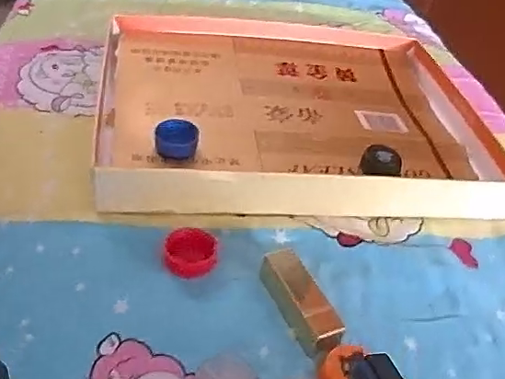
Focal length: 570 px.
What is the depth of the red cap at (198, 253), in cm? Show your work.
True size ~ 3.1 cm
Endpoints: (162, 253), (218, 253)
Size in pixels = 218 - 162 = 56 px
Distance from the camera = focal length * true size / size in pixels = 570 * 3.1 / 56 = 31.6 cm
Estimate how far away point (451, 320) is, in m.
0.296
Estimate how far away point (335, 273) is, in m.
0.317
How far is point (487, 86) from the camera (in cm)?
92.1
